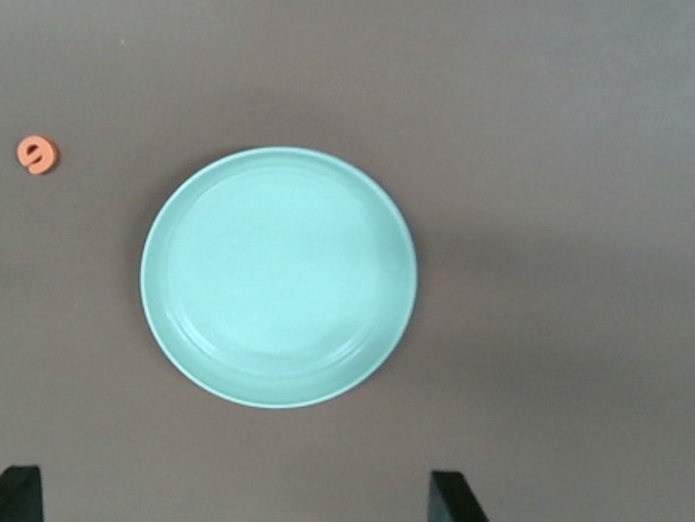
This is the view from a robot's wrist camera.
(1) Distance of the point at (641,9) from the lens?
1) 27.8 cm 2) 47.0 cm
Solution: 2) 47.0 cm
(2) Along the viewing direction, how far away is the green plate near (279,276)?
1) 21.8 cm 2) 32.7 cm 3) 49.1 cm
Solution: 3) 49.1 cm
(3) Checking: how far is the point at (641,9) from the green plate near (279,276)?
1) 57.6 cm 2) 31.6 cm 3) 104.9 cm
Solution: 2) 31.6 cm
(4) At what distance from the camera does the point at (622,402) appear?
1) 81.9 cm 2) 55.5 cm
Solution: 2) 55.5 cm
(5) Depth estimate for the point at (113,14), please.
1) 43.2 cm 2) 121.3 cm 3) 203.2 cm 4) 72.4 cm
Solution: 1) 43.2 cm
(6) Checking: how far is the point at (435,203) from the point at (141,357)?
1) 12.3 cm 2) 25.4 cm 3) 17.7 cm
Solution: 2) 25.4 cm
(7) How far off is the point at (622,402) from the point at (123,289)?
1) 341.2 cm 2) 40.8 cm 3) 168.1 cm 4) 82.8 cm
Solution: 2) 40.8 cm
